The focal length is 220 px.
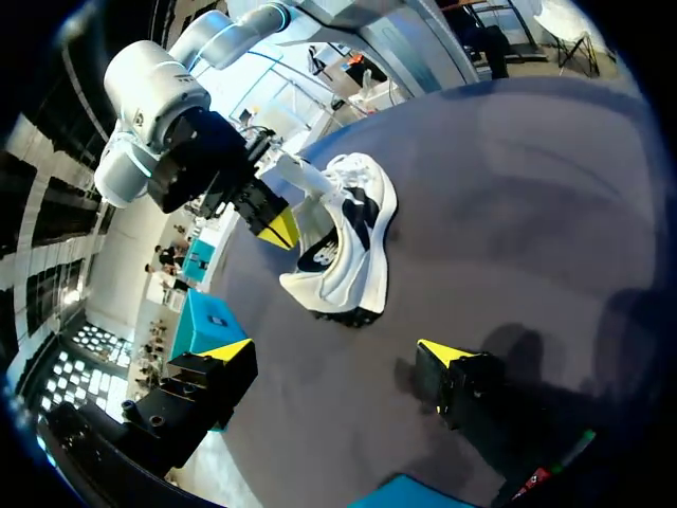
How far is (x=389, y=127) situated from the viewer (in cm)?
42.2

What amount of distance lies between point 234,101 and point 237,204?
6.742 ft

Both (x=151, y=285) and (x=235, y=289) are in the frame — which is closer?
(x=235, y=289)

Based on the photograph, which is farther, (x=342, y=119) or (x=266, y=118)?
(x=266, y=118)

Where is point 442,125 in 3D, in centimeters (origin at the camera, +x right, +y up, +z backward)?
(18.8, 23.7, -31.2)

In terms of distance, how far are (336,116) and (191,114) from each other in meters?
3.358

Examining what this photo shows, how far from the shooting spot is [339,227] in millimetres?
249

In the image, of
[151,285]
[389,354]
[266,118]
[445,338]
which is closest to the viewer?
[445,338]

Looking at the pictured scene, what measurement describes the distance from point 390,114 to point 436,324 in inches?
18.55

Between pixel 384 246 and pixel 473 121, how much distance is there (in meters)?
0.266

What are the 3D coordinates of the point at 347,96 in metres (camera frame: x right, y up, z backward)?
(0.147, 2.166, -2.413)

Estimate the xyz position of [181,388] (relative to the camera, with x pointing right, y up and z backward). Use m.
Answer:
(-0.051, -0.043, -0.051)

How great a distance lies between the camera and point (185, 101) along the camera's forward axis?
5.70 inches

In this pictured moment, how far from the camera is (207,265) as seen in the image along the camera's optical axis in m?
1.420

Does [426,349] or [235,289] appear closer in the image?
[426,349]

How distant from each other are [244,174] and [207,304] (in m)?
0.539

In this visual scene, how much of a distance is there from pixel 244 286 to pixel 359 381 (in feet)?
1.587

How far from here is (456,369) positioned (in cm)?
6.4

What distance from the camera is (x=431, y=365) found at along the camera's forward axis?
0.083 m

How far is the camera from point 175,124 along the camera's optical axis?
0.150 meters

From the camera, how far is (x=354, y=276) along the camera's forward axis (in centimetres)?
25.0

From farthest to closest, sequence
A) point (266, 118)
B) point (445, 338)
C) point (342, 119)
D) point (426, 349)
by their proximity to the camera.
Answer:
point (266, 118), point (342, 119), point (445, 338), point (426, 349)

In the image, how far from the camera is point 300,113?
3043mm
